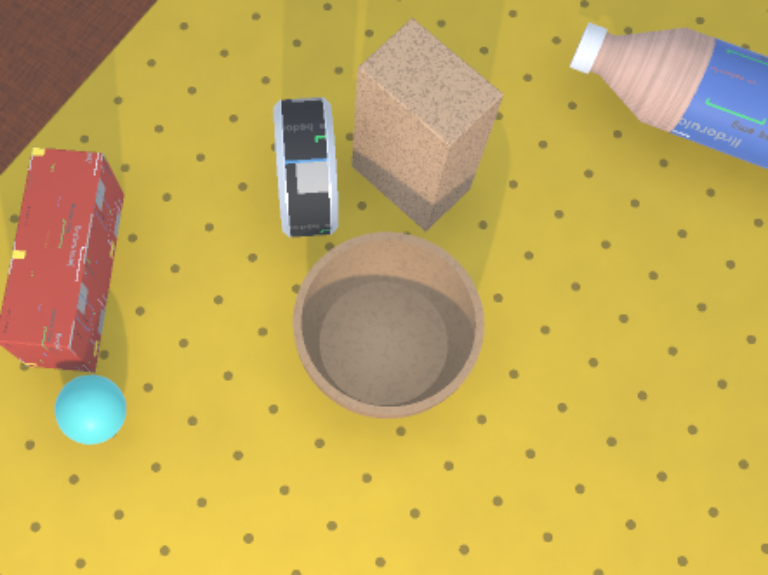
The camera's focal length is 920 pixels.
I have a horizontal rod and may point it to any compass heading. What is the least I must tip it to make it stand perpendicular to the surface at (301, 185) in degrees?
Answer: 51°
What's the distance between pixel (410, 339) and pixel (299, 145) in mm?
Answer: 142 mm
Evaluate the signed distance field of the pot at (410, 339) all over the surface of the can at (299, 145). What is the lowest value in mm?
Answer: 15 mm
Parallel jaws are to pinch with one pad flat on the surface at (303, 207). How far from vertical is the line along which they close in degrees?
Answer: 59°
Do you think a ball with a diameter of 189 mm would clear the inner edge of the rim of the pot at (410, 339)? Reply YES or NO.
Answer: NO
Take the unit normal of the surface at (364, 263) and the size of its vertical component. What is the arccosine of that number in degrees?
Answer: 76°
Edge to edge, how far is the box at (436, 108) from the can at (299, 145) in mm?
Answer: 14 mm
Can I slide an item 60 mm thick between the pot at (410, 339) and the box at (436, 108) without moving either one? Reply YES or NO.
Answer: NO
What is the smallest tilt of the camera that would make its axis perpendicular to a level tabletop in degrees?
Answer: 19°
